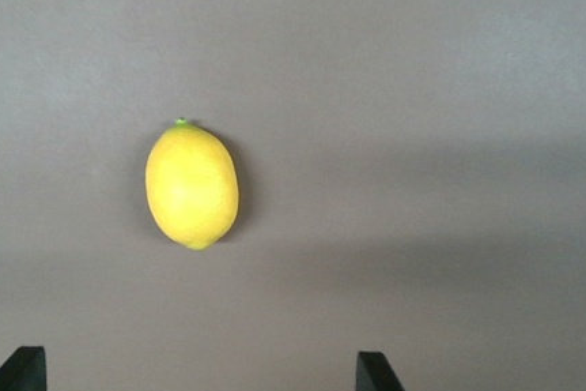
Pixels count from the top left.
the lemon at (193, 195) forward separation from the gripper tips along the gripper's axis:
191 mm.
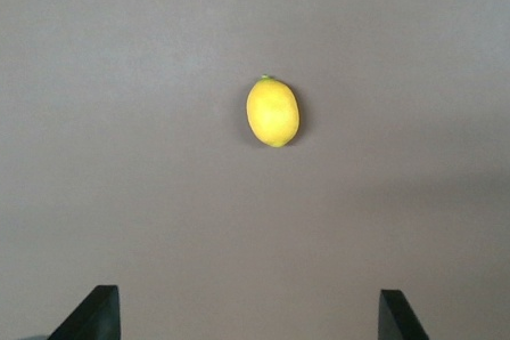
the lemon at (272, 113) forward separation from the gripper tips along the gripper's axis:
389 mm.
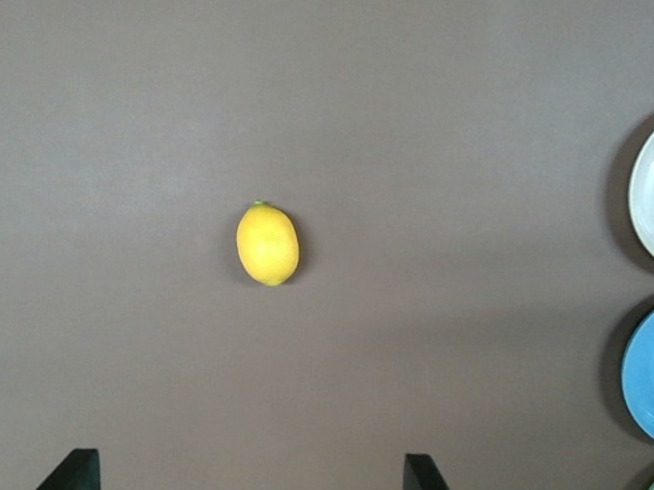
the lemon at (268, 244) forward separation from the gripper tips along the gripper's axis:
382 mm.
